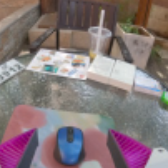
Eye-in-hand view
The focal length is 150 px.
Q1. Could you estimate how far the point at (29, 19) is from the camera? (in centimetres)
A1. Depth: 221.2 cm.

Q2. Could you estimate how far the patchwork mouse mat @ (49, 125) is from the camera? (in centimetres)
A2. Depth: 32.5 cm.

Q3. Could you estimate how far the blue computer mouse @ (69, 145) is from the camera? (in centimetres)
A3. Depth: 25.9 cm.

